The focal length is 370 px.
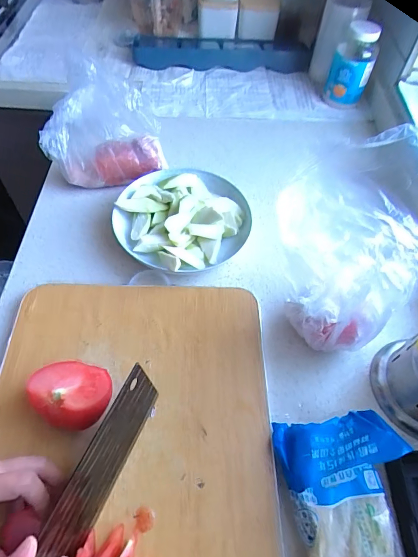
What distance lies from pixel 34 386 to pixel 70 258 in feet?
0.681

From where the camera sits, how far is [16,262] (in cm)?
51.6

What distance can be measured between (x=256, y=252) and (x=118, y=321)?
220mm

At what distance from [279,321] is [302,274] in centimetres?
10.4

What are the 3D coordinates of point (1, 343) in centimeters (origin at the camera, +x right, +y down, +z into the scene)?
(-25.0, 7.8, 44.9)

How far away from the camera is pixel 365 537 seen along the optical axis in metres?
0.326

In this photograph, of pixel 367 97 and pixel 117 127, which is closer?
pixel 117 127

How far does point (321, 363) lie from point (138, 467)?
9.52 inches

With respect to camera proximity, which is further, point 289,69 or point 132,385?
point 289,69

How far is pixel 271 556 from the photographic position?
334 mm

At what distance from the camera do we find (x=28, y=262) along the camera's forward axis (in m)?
0.514

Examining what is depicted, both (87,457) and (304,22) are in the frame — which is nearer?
(87,457)

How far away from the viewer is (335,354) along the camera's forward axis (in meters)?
0.465

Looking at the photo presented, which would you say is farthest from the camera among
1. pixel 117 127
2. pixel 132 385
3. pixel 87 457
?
pixel 117 127

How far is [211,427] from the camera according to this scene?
1.282 feet

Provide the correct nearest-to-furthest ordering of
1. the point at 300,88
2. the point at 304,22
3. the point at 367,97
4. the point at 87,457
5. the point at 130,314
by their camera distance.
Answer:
the point at 87,457 → the point at 130,314 → the point at 367,97 → the point at 300,88 → the point at 304,22

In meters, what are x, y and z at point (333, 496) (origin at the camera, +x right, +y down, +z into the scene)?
(0.108, 0.190, 0.324)

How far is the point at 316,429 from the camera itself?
372 millimetres

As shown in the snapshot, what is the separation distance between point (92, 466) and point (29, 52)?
0.947 meters

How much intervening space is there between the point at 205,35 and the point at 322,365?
855 mm

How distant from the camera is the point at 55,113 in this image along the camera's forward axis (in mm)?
569

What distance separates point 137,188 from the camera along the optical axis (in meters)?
0.555

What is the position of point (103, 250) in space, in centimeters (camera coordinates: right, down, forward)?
(-15.1, -4.0, 53.4)
